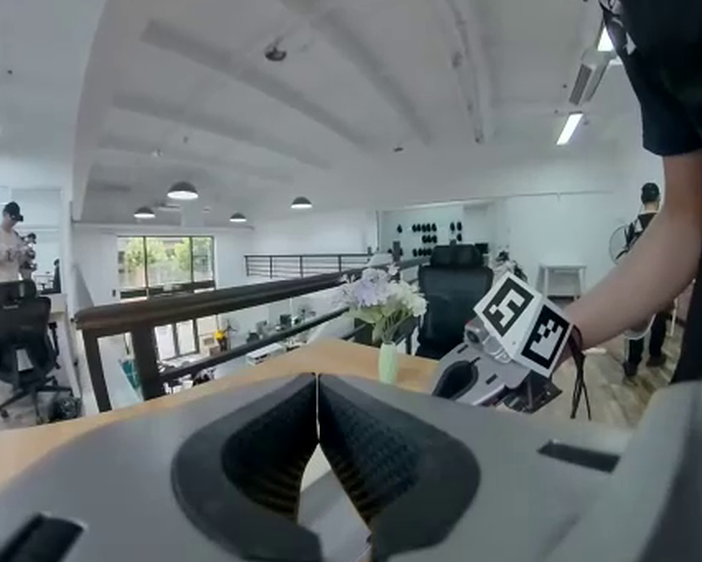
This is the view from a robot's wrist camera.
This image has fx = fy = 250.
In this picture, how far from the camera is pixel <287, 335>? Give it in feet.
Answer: 3.6 ft
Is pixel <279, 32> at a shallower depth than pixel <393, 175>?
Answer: yep
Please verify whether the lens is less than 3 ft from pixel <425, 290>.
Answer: nope
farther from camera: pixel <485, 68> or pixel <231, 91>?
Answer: pixel <231, 91>
